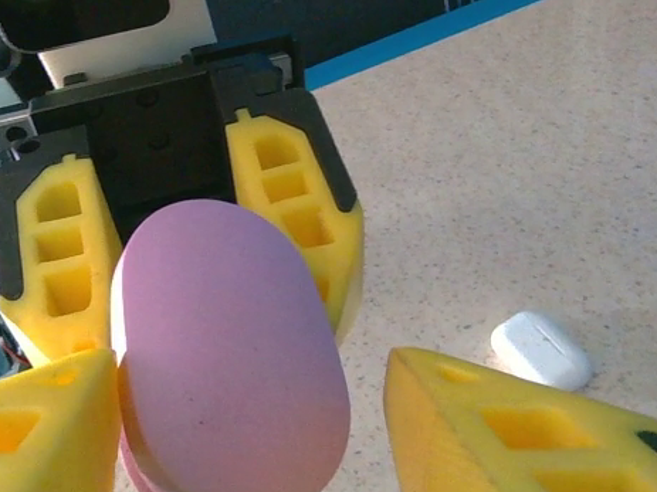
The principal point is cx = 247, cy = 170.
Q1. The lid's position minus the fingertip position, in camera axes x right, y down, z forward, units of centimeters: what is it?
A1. (-0.5, -0.5, -0.2)

